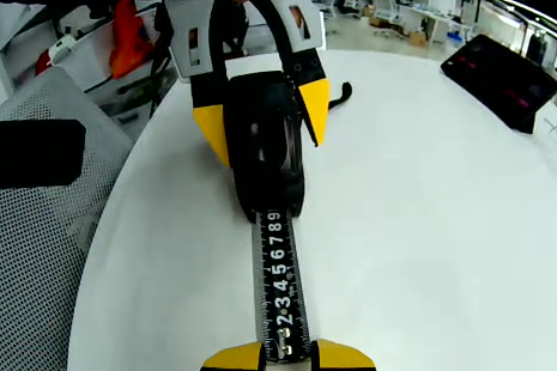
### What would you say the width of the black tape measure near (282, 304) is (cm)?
It's about 2.1cm across.

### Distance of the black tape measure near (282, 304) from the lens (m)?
Depth: 0.130m.

